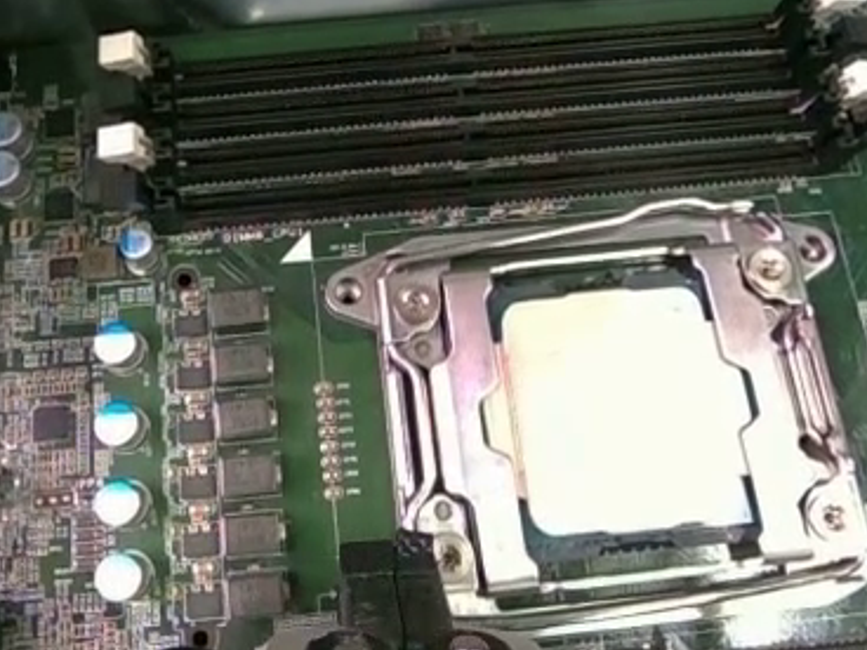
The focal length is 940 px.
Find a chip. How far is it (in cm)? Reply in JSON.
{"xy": [241, 361], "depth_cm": 17.5}
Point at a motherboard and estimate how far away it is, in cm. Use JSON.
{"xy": [159, 307], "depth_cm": 18.5}
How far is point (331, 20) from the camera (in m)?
0.207
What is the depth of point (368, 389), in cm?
17.9
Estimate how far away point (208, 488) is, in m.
0.171
